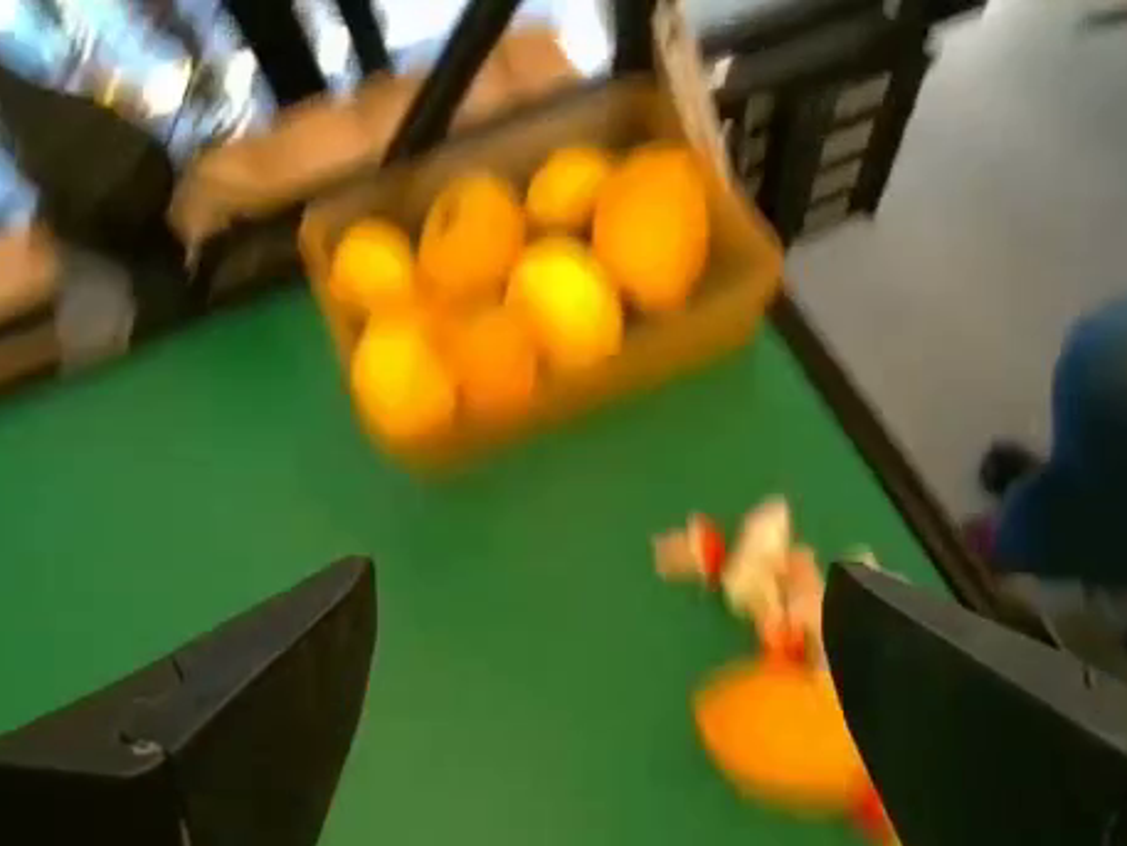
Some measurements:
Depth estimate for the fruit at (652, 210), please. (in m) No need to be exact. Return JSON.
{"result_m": 0.47}
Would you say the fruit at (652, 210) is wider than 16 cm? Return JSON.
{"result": false}
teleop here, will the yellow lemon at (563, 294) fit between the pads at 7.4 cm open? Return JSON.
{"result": true}
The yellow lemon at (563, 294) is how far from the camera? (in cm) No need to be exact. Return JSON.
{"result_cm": 45}
